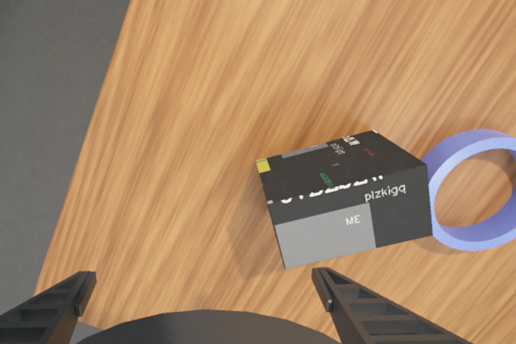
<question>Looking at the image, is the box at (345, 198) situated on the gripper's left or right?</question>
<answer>Right.</answer>
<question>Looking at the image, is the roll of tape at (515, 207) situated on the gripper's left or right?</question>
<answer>Right.</answer>
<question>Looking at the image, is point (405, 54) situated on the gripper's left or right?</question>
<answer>Right.</answer>
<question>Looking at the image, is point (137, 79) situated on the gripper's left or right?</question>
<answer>Left.</answer>
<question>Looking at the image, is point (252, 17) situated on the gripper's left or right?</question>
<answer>Right.</answer>
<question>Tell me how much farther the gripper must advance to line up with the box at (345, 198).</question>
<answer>About 86mm.</answer>
